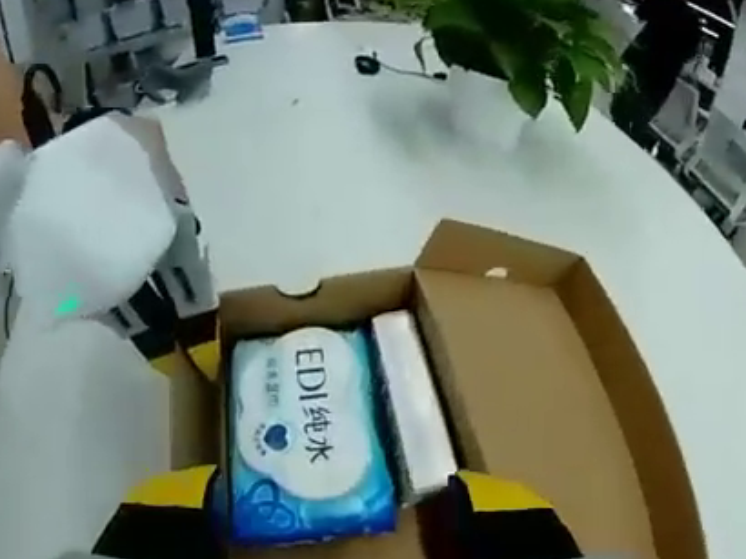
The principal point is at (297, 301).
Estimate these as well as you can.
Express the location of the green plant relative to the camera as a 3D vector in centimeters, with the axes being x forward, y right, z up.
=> (35.5, 26.7, 35.5)
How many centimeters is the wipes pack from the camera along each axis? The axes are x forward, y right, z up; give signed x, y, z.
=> (19.6, -0.8, -8.9)
